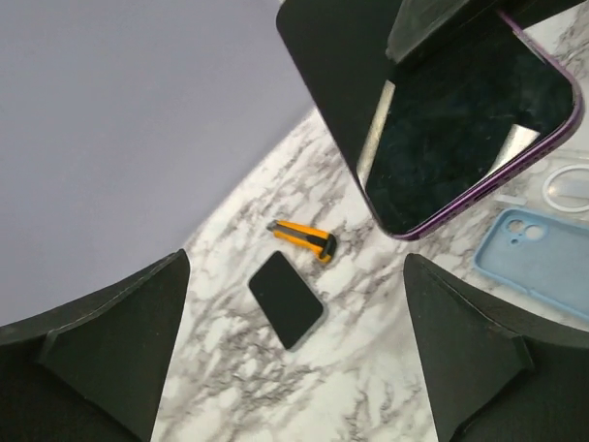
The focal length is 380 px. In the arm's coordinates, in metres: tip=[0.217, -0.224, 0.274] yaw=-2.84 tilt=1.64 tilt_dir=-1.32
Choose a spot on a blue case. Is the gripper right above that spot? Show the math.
Blue case: pixel (560, 262)
Going straight down, the gripper lands at: (498, 423)
Error right in the image: about 0.094 m
Error up in the image: about 0.112 m
Image right, in the arm's axes = (cos(yaw), sin(yaw)) = (cos(-2.84), sin(-2.84)) = (-0.955, -0.297)
Image up, in the arm's axes = (-sin(yaw), cos(yaw)) = (0.297, -0.955)
Move = error right * image right + error up * image up = 0.094 * (-0.955, -0.297) + 0.112 * (0.297, -0.955) = (-0.057, -0.135) m
Goal = tip + move = (0.217, -0.224) + (-0.057, -0.135) = (0.160, -0.359) m
Length of the move = sqrt((-0.057)^2 + (-0.135)^2) = 0.147 m
Lined up (within 0.02 m)? 0.147 >= 0.02, so no
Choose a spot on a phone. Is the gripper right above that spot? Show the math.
Phone: pixel (292, 306)
Going straight down, the gripper lands at: (498, 423)
Error right in the image: about -0.195 m
Error up in the image: about 0.163 m
Image right, in the arm's axes = (cos(yaw), sin(yaw)) = (cos(-2.84), sin(-2.84)) = (-0.955, -0.297)
Image up, in the arm's axes = (-sin(yaw), cos(yaw)) = (0.297, -0.955)
Move = error right * image right + error up * image up = -0.195 * (-0.955, -0.297) + 0.163 * (0.297, -0.955) = (0.235, -0.098) m
Goal = tip + move = (0.217, -0.224) + (0.235, -0.098) = (0.452, -0.322) m
Length of the move = sqrt(0.235^2 + (-0.098)^2) = 0.255 m
Lined up (within 0.02 m)? 0.255 >= 0.02, so no
